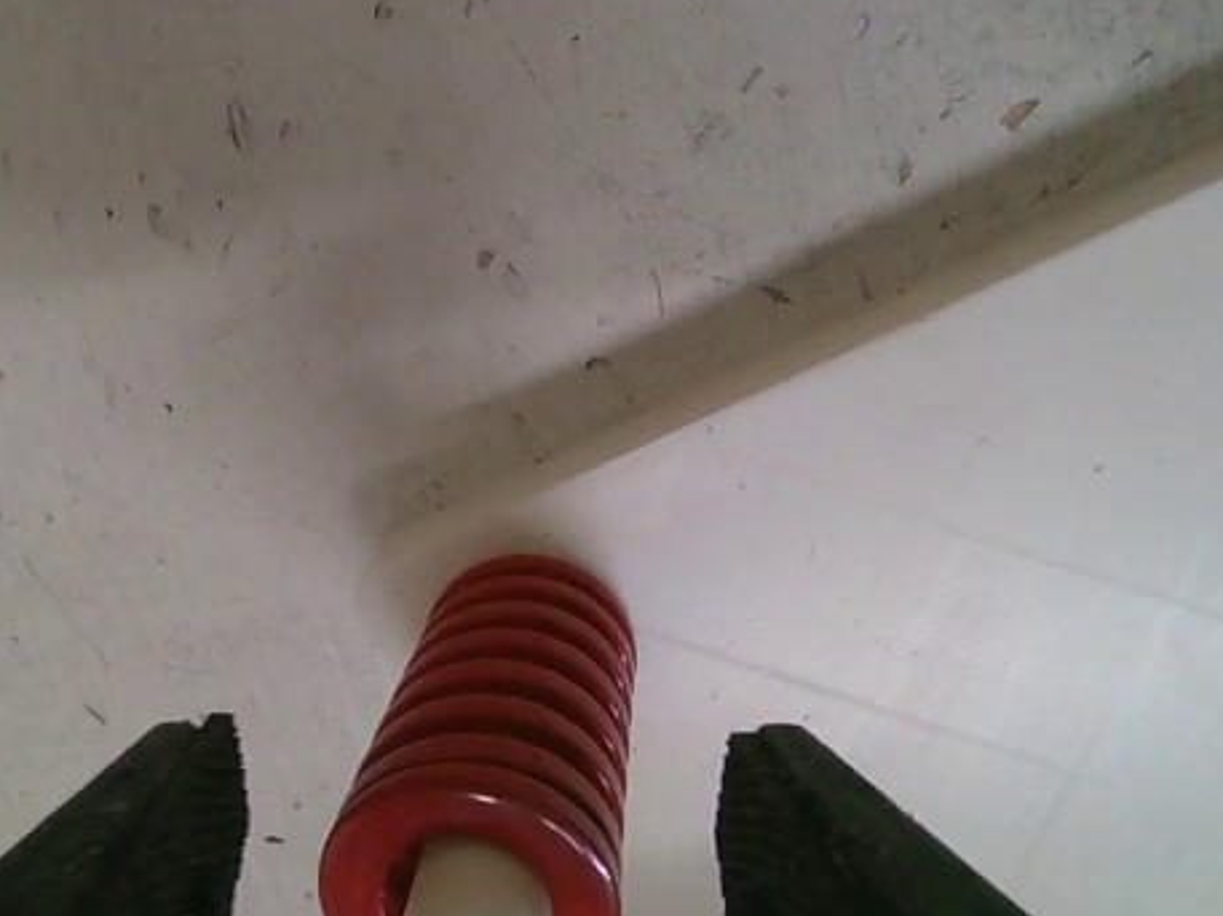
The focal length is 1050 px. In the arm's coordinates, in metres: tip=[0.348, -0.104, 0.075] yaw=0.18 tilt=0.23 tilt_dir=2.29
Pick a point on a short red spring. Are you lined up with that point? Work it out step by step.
Short red spring: pixel (501, 740)
Where the gripper would land: (495, 774)
Gap right in the picture ≈ 0.000 m
Gap up in the picture ≈ 0.000 m
Picture right, in the arm's axes = (cos(yaw), sin(yaw)) = (cos(0.18), sin(0.18)) = (0.984, 0.179)
Picture up, in the arm's axes = (-sin(yaw), cos(yaw)) = (-0.179, 0.984)
Move = gap right × picture right + gap up × picture up = 0.000 × (0.984, 0.179) + 0.000 × (-0.179, 0.984) = (0.000, 0.000) m
Goal = tip + move = (0.348, -0.104) + (0.000, 0.000) = (0.348, -0.104) m
Length of the move = √(0.000² + 0.000²) = 0.000 m
Lined up (within 0.02 m)? 0.000 < 0.02, so yes
